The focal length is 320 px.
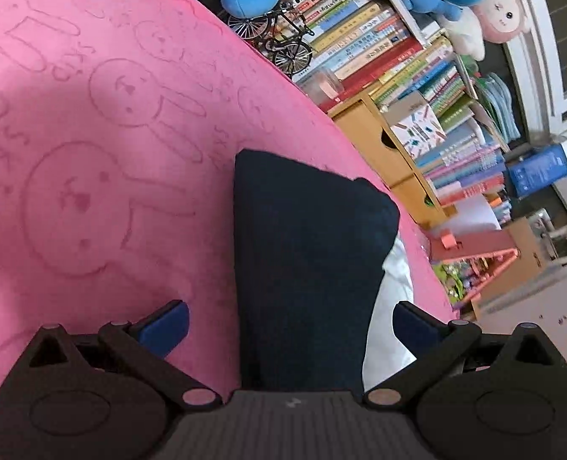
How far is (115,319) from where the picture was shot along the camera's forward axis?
0.408 ft

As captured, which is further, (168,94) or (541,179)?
(541,179)

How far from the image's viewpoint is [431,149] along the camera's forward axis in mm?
600

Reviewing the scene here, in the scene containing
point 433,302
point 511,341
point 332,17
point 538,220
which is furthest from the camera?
point 538,220

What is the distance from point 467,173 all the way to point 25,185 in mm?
862

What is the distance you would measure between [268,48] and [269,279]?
15.84 inches

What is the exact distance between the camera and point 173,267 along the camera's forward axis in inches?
6.48

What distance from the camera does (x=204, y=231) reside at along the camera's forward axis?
195mm

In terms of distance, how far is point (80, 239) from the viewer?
0.125 metres

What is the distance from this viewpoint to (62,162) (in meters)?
0.130

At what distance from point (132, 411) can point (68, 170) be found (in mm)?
131

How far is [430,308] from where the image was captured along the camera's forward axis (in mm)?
552

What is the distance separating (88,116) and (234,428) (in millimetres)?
180

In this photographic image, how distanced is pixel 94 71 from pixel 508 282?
0.974 m

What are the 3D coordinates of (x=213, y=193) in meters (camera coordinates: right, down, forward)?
(-0.049, -0.025, 0.218)

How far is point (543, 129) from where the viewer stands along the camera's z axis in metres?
0.734

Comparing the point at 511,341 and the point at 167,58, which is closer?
the point at 511,341

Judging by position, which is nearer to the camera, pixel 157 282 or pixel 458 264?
pixel 157 282

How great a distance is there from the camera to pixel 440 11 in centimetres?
38.8

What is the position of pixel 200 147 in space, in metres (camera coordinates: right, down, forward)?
(-0.063, -0.062, 0.226)

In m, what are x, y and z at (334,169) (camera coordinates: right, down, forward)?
(0.070, -0.084, 0.430)

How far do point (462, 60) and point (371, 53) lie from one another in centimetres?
26.2

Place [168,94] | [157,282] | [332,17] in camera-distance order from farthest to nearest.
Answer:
[332,17]
[168,94]
[157,282]
